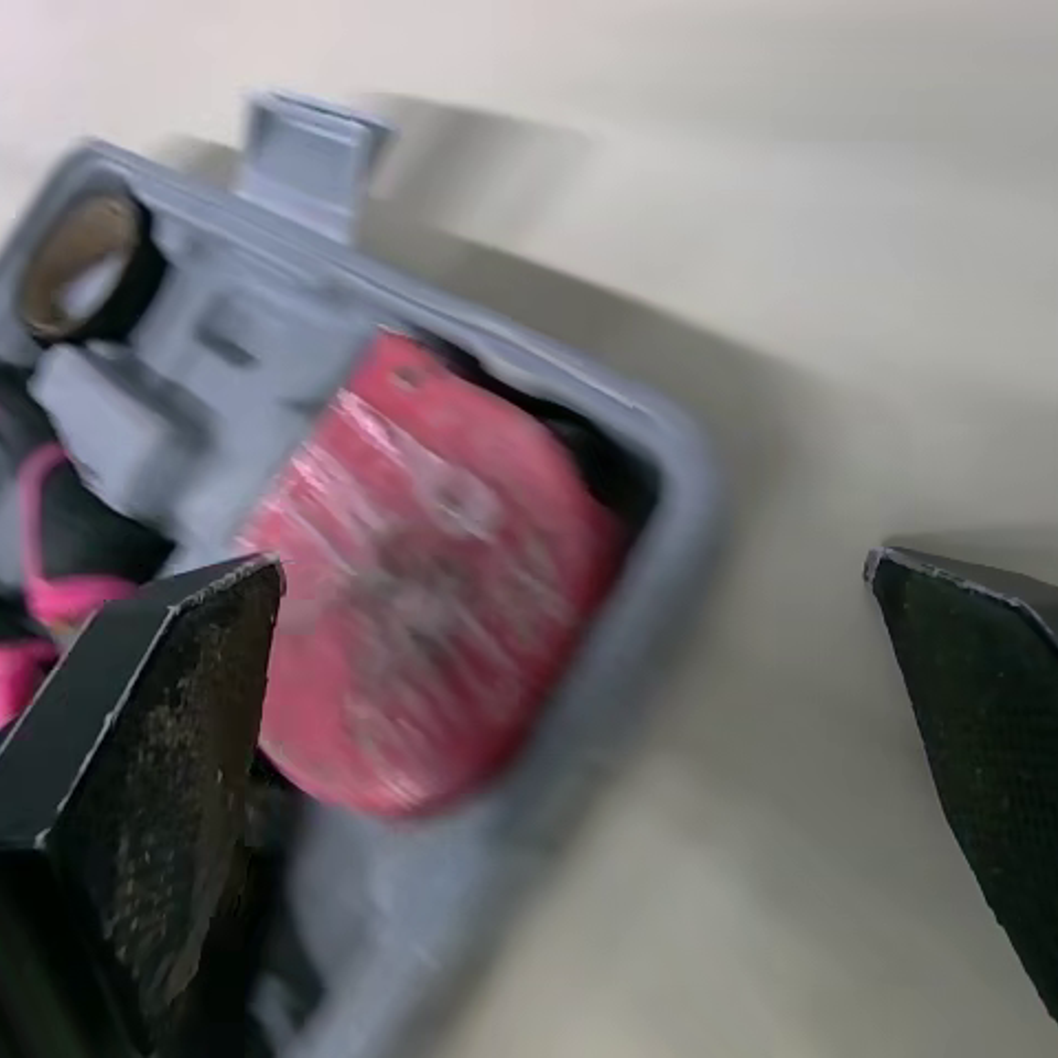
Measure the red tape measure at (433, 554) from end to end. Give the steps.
Actual span ~ 5.4 cm
Endpoints: (291, 776), (523, 415)
Apparent span = sqrt((523 - 291)**2 + (776 - 415)**2) = 429 px
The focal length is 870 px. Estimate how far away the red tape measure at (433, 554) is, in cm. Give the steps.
Depth = focal length * actual span / apparent span = 870 * 5.4 / 429 = 11.0 cm
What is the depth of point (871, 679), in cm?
9.1
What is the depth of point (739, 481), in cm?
10.0
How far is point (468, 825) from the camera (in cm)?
10.1
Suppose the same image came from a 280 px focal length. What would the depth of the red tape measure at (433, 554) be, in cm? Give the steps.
Depth = focal length * actual span / apparent span = 280 * 5.4 / 429 = 3.5 cm
